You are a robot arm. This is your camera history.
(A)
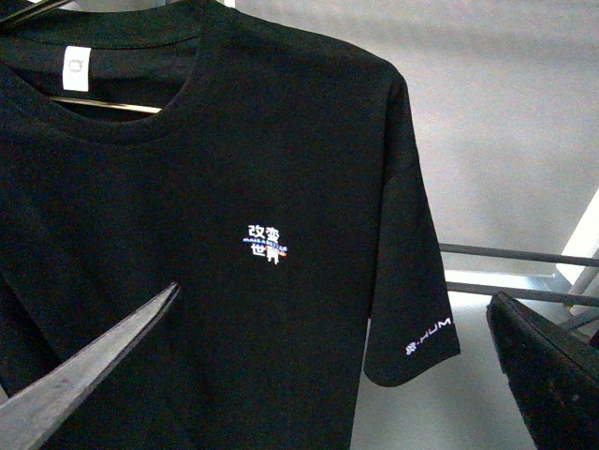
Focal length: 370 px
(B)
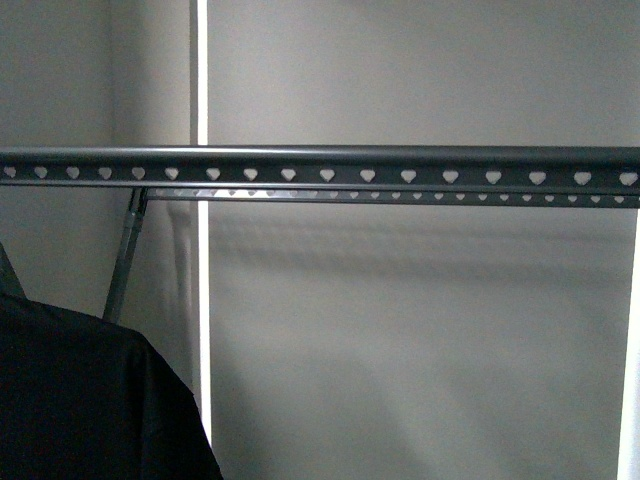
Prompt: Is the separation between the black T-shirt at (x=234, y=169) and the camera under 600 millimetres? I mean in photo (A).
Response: Yes.

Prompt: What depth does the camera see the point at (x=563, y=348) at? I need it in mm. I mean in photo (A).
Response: 76 millimetres.

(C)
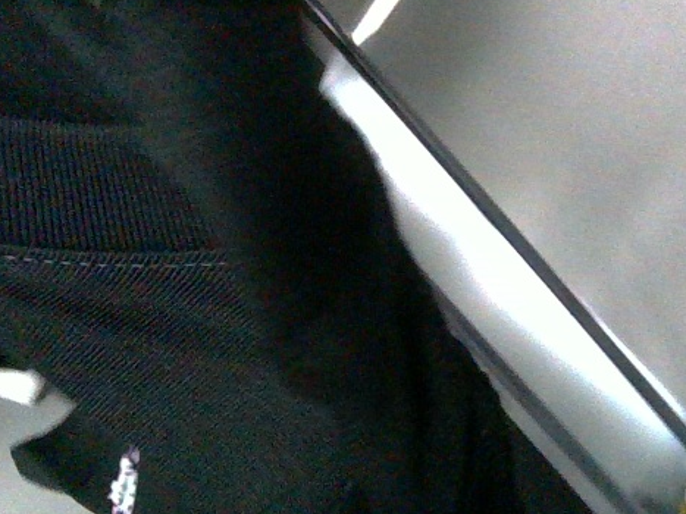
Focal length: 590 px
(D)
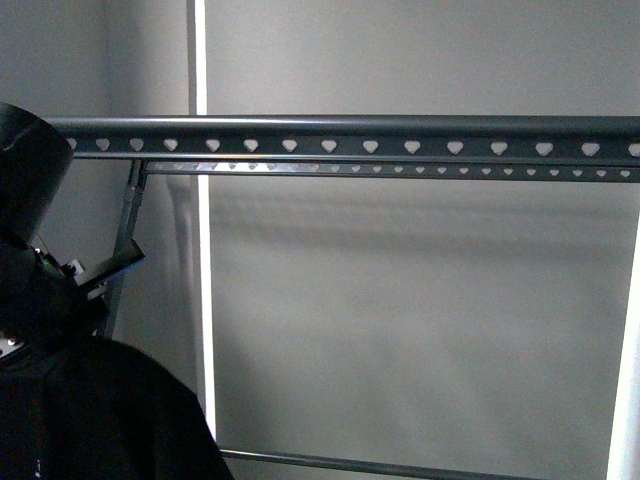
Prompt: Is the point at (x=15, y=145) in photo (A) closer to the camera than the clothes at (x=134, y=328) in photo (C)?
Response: No.

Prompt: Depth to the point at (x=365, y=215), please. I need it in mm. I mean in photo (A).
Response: 332 millimetres.

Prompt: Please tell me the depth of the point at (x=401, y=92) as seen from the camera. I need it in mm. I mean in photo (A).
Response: 296 millimetres.

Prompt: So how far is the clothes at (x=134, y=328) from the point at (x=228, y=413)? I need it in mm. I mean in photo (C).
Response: 21 millimetres.

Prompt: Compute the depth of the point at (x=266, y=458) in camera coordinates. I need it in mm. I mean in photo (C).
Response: 100 millimetres.

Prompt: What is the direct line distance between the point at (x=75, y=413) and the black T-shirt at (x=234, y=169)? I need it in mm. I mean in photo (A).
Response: 245 millimetres.

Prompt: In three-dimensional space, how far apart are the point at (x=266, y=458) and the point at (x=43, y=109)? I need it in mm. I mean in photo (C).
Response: 70 millimetres.

